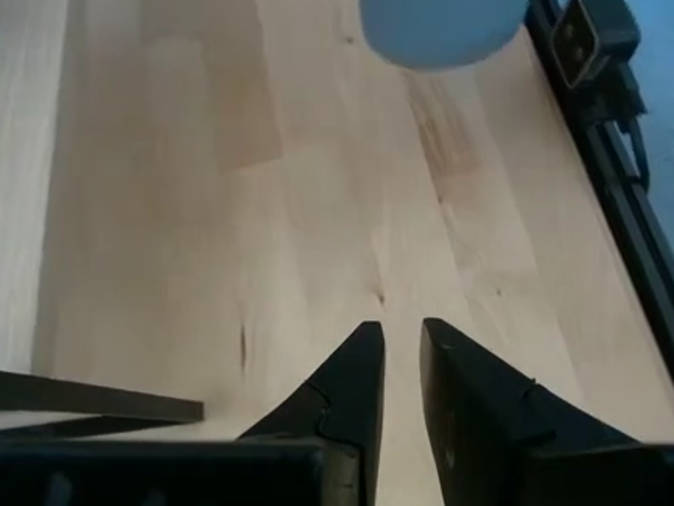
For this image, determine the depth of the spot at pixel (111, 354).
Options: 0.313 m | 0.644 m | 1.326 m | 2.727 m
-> 0.313 m
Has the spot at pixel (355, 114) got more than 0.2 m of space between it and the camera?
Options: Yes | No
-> Yes
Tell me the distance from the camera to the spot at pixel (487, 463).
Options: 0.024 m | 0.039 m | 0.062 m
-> 0.062 m
